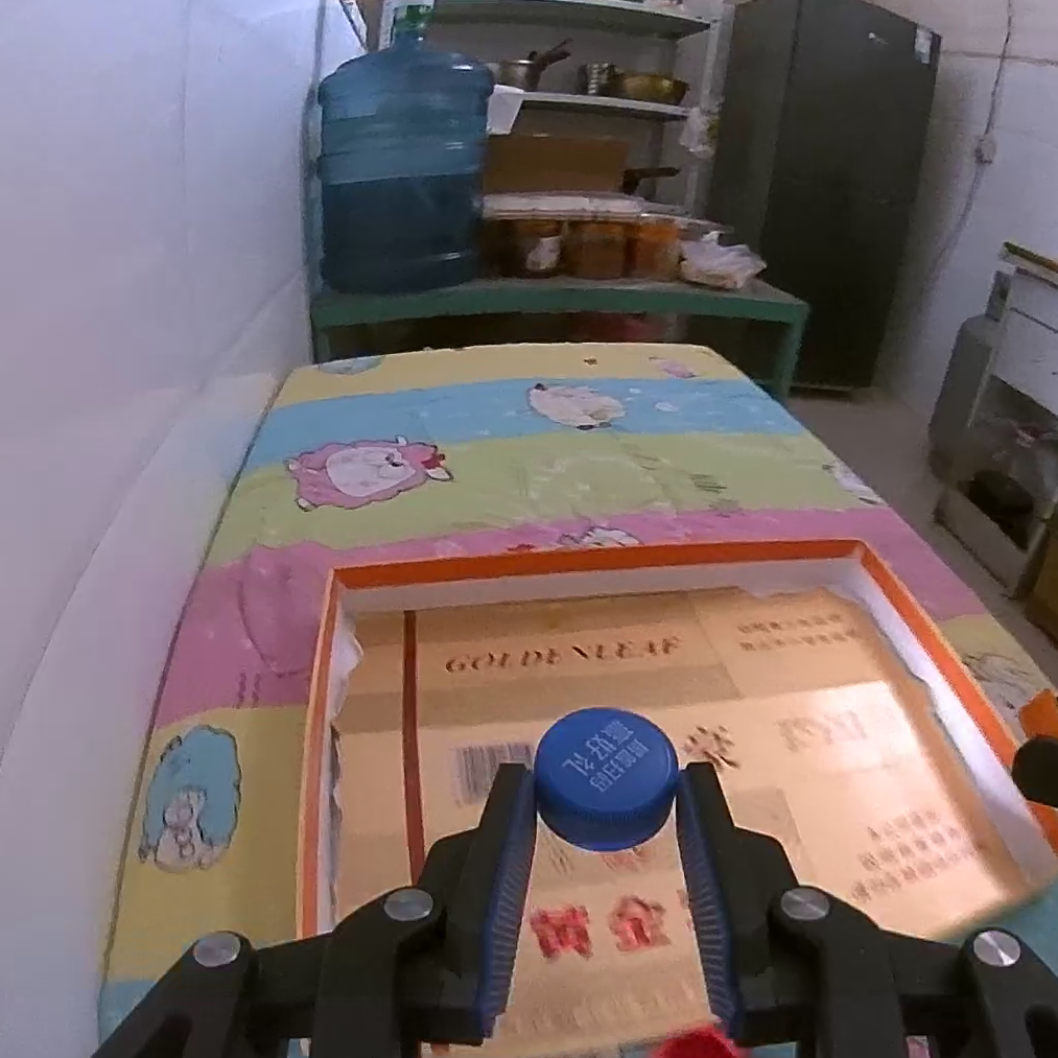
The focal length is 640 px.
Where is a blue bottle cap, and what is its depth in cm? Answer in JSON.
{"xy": [607, 770], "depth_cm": 12.4}
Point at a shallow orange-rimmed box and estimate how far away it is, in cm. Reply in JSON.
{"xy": [1036, 836], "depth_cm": 22.9}
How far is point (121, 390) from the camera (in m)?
0.245
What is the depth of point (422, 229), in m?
0.802
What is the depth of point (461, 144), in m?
0.735
